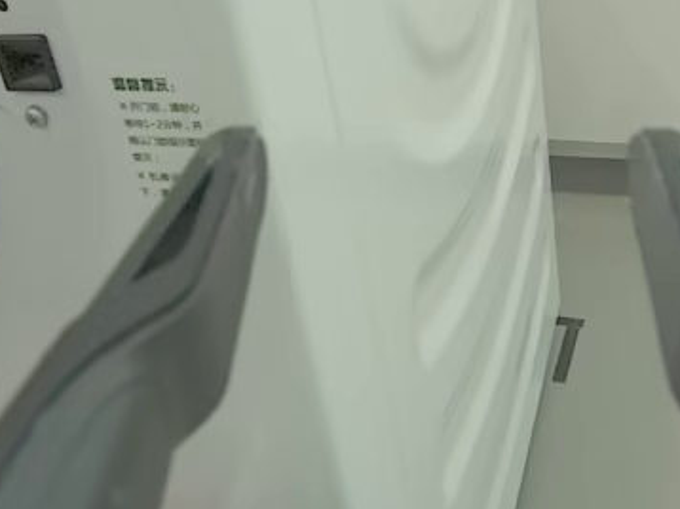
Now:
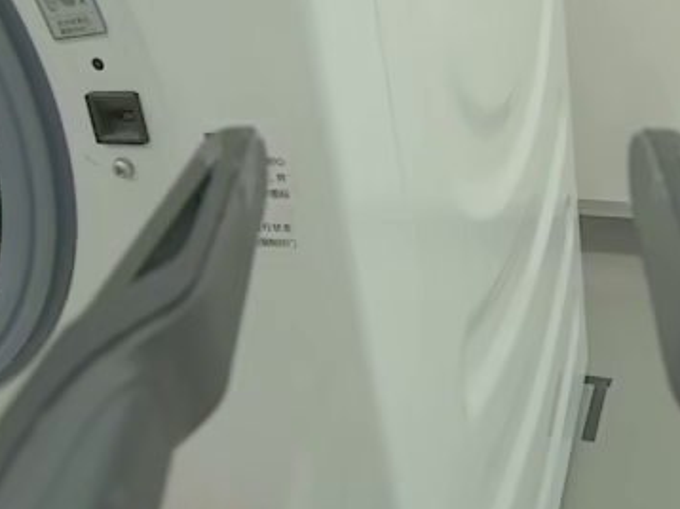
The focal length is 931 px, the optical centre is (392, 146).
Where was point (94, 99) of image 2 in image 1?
[0, 43]
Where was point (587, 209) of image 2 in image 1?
[559, 150]
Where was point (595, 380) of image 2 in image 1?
[567, 321]
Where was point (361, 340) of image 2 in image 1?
[292, 296]
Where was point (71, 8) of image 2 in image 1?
out of view
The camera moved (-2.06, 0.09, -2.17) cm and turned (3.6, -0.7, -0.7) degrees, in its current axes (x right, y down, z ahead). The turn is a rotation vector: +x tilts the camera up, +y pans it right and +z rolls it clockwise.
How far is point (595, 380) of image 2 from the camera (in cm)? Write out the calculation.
Match in image 1: (567, 321)
Lens distortion: small
Without the rotation = (567, 321) rotated by (-3.6, 0.7, 0.7) degrees = (579, 385)
Disparity in x = 579 − 595 = -16 px
Pixels from centre = 579 − 392 = 187 px
Depth = (focal length × move right − pixels from centre × move ahead) / disparity = (931 × (-2.06) − 187 × (-2.17)) / (-16) = (-1917.86 − (-405.79)) / (-16) = -1512.07 / (-16) = 94.5 cm
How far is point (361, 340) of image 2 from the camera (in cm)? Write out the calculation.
Match in image 1: (292, 296)
Lens distortion: small
Without the rotation = (292, 296) rotated by (-3.6, 0.7, 0.7) degrees = (300, 355)
Disparity in x = 300 − 361 = -61 px
Pixels from centre = 300 − 392 = -92 px
Depth = (focal length × move right − pixels from centre × move ahead) / disparity = (931 × (-2.06) − (-92) × (-2.17)) / (-61) = (-1917.86 − 199.64) / (-61) = -2117.5 / (-61) = 34.7 cm
